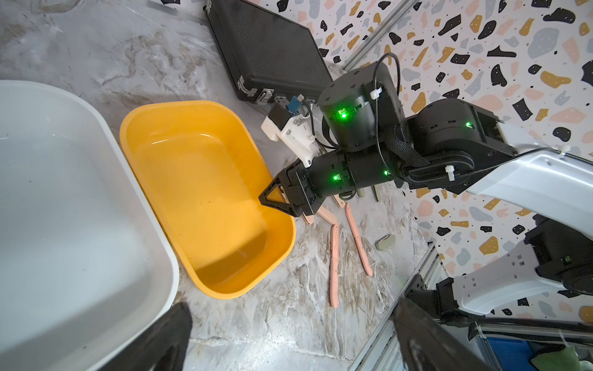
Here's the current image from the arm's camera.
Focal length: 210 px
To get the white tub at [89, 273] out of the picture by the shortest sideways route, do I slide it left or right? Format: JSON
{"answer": "left"}

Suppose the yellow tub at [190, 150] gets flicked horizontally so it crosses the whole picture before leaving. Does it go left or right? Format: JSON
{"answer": "right"}

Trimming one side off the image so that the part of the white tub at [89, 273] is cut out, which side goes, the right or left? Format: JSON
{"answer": "left"}

